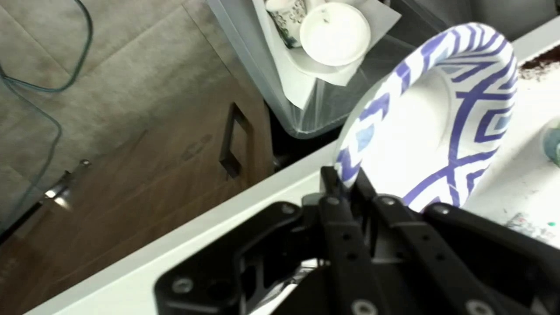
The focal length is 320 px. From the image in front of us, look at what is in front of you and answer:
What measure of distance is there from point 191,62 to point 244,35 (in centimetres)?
58.0

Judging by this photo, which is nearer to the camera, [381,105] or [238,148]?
[381,105]

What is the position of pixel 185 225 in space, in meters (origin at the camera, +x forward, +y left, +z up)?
(0.397, 0.119, -0.082)

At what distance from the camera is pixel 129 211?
572 millimetres

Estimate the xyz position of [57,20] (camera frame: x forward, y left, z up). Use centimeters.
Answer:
(102.4, 71.8, 44.0)

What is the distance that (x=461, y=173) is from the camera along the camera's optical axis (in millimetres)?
212

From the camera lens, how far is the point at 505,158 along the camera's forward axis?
34.0 centimetres

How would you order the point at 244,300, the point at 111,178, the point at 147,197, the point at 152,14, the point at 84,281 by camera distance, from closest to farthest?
1. the point at 244,300
2. the point at 84,281
3. the point at 147,197
4. the point at 111,178
5. the point at 152,14

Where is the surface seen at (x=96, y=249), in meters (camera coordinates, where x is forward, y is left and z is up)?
(0.521, 0.301, -0.148)

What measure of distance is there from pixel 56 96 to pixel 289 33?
0.907m

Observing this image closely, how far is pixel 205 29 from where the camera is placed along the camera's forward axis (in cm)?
103.5

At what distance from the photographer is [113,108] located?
1157mm

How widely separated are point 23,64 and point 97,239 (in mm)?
895

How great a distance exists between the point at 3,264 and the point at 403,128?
0.992m

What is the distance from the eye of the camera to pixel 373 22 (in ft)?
2.365

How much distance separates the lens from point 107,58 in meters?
1.079

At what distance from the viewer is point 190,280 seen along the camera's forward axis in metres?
0.085

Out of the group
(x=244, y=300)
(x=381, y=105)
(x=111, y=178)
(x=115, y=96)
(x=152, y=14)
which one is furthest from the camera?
(x=115, y=96)

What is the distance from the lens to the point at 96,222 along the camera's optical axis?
24.72 inches

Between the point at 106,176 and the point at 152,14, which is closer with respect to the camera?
the point at 106,176

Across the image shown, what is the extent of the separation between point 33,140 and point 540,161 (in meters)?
1.495

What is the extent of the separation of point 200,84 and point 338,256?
1.110 metres
